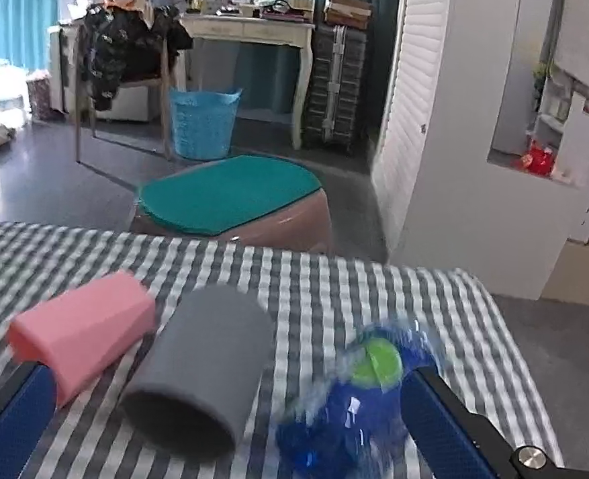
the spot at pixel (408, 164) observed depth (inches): 51.9
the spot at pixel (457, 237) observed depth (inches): 49.9
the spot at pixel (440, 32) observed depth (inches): 41.5
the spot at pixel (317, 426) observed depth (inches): 7.8
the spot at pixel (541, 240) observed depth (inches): 48.9
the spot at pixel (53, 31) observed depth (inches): 83.7
